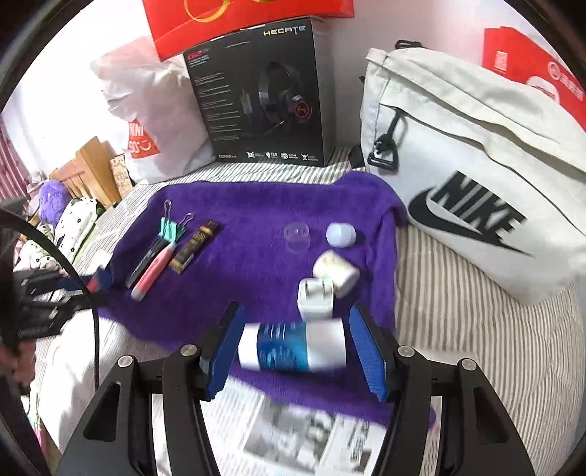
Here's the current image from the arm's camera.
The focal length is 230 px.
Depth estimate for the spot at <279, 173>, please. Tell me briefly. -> The spot at <279, 173> appears at a camera distance of 33.9 centimetres.
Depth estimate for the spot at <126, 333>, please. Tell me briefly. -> The spot at <126, 333> appears at a camera distance of 19.6 centimetres.
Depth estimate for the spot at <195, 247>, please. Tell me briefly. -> The spot at <195, 247> appears at a camera distance of 24.5 centimetres.
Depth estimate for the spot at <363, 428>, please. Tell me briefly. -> The spot at <363, 428> appears at a camera distance of 12.6 centimetres.
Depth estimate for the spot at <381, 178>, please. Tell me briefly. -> The spot at <381, 178> appears at a camera distance of 22.6 centimetres.
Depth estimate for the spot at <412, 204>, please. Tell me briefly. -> The spot at <412, 204> appears at a camera distance of 21.0 centimetres.
